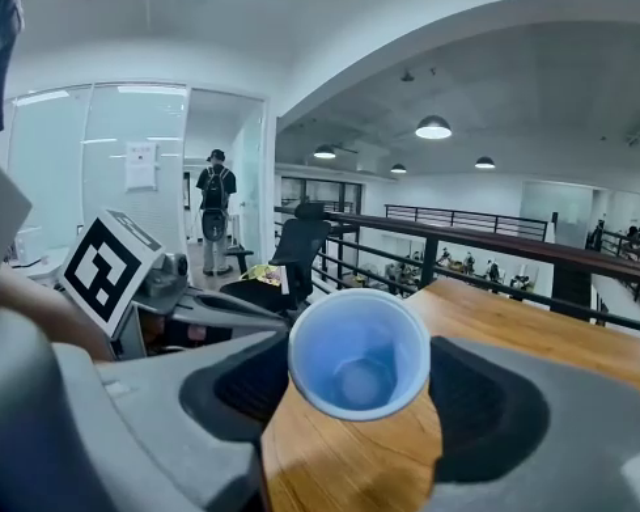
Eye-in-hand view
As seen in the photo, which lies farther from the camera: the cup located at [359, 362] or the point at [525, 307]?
The point at [525, 307]
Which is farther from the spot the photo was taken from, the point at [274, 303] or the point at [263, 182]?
The point at [263, 182]
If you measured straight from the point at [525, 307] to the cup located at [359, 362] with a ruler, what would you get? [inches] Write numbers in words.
Thirty-one inches
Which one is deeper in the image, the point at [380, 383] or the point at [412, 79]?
The point at [412, 79]
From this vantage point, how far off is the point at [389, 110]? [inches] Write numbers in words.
One hundred forty-one inches
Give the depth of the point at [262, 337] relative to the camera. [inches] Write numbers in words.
Three inches
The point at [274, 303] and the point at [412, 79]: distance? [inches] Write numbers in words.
One hundred twenty-nine inches
